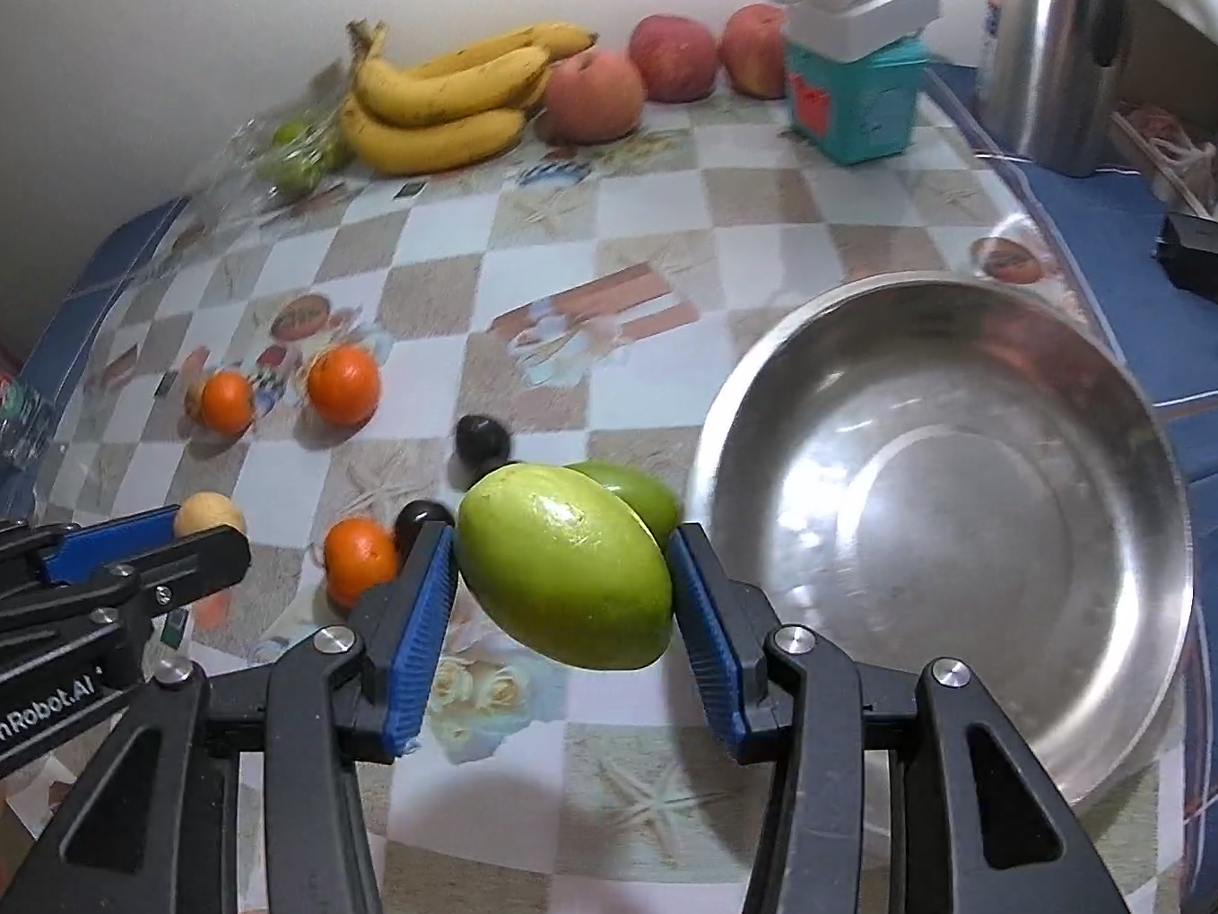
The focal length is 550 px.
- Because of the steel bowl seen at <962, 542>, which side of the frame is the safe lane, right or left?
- left
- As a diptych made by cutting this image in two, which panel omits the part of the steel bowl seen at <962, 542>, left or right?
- left
